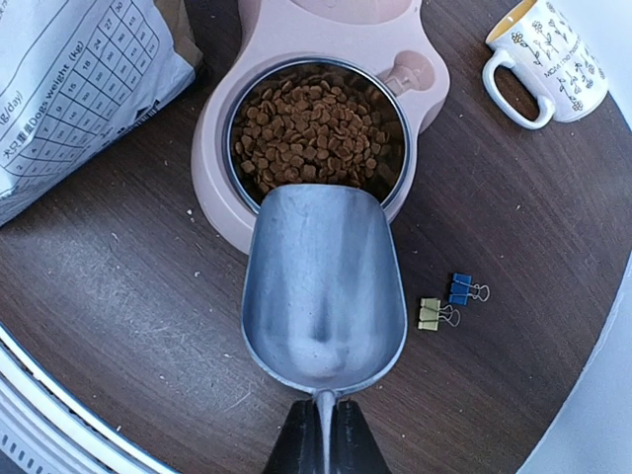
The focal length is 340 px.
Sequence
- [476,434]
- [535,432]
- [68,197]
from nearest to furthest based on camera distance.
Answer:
[68,197], [476,434], [535,432]

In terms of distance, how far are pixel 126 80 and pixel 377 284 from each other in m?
0.150

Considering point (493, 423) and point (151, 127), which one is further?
point (493, 423)

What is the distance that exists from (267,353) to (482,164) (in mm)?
268

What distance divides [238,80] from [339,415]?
18.8 centimetres

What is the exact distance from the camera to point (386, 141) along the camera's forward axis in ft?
0.708

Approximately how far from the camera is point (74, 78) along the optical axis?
3.78 inches

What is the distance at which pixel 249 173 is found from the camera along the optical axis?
207 mm

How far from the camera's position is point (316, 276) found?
0.122 metres

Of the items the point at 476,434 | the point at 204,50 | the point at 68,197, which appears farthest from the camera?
the point at 476,434

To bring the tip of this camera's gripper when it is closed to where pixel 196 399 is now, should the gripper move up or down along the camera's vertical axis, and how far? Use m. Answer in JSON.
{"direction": "down", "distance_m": 0.072}

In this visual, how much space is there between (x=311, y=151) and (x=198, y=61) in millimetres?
104

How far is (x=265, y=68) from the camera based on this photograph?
193 mm

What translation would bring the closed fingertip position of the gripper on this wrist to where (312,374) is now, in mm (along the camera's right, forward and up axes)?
(-4, 9, 9)

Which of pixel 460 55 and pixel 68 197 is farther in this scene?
pixel 460 55

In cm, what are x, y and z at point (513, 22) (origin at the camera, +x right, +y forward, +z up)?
(20.9, 27.0, 23.0)

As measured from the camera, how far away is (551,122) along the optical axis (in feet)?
1.024

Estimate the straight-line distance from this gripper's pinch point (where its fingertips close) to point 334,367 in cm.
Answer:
1.7

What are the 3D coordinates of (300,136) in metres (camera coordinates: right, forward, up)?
(-0.013, 0.203, 0.061)

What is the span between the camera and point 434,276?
27.0cm

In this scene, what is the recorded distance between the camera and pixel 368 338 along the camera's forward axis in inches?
4.35

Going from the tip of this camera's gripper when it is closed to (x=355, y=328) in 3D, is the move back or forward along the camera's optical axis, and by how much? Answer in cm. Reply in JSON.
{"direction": "forward", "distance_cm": 2.2}

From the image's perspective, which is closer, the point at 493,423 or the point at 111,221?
the point at 111,221

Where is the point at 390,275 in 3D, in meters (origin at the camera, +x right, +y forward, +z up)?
(0.026, 0.124, -0.015)

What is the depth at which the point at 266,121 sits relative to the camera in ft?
0.675

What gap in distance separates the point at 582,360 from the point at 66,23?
55.0 cm
